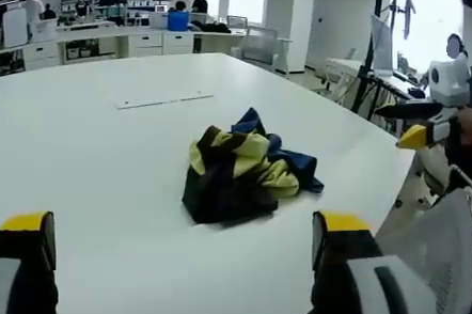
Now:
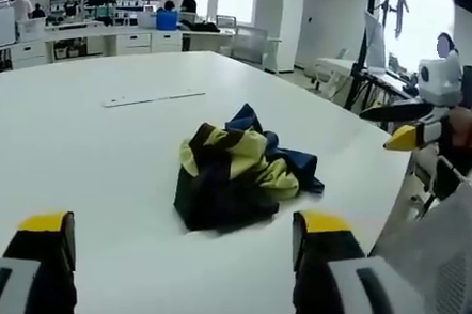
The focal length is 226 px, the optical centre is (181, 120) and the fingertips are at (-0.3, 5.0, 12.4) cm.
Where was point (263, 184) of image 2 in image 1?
[264, 183]
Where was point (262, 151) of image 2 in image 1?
[264, 152]
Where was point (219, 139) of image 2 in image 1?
[224, 141]
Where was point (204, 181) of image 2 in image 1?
[210, 179]
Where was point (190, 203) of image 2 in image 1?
[197, 200]
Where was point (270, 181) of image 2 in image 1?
[271, 180]
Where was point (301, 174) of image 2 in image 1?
[301, 174]
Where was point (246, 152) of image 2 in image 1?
[249, 153]
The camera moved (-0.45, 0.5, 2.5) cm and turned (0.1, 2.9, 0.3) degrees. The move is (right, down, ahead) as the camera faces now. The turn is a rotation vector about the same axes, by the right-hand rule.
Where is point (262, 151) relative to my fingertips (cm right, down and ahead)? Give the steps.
Match in image 1: (264, 152)
Lens distortion: too large to triangulate
Depth ≈ 29.7 cm
Right of the camera ≈ 11.2 cm
Down from the camera ≈ 4.2 cm
From the fingertips = (right, down, depth) - fingertips = (11.2, 4.2, 29.7) - (-0.3, 5.0, 12.4) = (11.5, -0.8, 17.3) cm
If I closed now, would that point be between the fingertips? no
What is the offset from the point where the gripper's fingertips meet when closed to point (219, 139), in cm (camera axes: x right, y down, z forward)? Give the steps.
Match in image 1: (224, 141)
Lens distortion: small
With the camera's turn undone = (224, 141) rotated by (-0.1, -2.9, -0.3) degrees = (212, 141)
Disparity in x = 212 - 219 = -7 px, too small to triangulate
Depth ≈ 29.7 cm
Right of the camera = (x - centre x) · depth / focal length = (219 - 181) · 29.7 / 226 = 5.0 cm
Down from the camera = (y - centre y) · depth / focal length = (139 - 120) · 29.7 / 226 = 2.5 cm
From the fingertips = (right, down, depth) - fingertips = (5.0, 2.5, 29.7) - (-0.3, 5.0, 12.4) = (5.3, -2.5, 17.3) cm
If I closed now, would that point be between the fingertips? no
